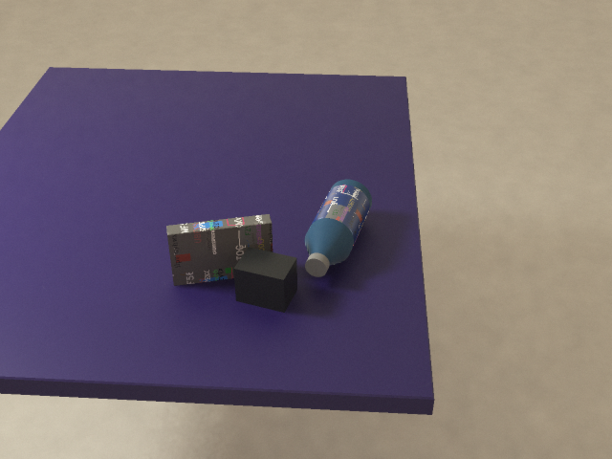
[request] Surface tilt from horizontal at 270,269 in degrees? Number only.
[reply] 0
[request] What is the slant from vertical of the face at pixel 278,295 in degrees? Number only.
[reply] 0
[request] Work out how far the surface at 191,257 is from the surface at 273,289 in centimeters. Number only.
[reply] 12.2
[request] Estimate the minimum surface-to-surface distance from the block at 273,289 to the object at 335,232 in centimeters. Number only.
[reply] 1.5
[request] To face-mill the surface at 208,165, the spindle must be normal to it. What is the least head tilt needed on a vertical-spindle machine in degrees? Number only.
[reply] 0
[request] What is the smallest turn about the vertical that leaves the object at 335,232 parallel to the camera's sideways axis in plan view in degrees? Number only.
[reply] 72
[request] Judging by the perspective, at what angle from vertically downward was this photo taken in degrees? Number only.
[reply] 54
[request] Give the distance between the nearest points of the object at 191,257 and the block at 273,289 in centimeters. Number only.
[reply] 0.5
